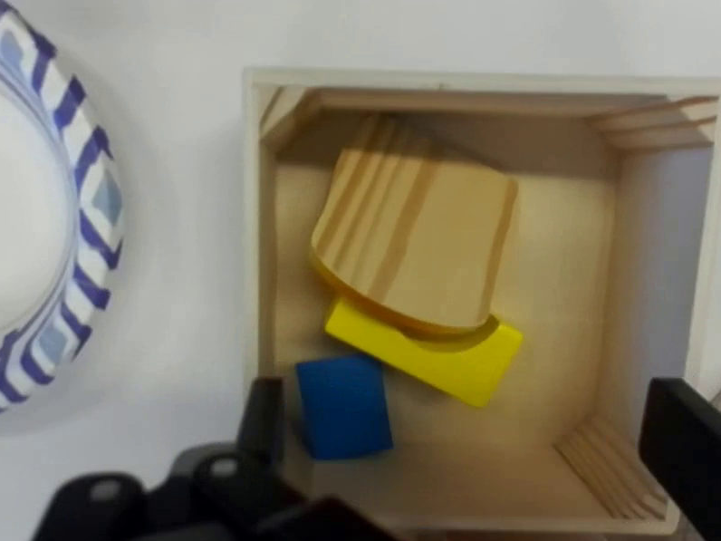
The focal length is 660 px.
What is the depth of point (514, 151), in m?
0.234
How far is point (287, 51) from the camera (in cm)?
22.9
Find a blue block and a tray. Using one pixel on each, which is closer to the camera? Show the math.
Blue block: at (342, 409), depth ≈ 23.3 cm
Tray: at (475, 82), depth ≈ 17.4 cm
Compare the depths: 17.4 < 23.3
Closer: tray
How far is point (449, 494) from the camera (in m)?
0.215
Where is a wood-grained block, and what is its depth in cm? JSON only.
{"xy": [421, 226], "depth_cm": 21.2}
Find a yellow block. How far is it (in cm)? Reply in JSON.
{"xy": [430, 350], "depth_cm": 21.7}
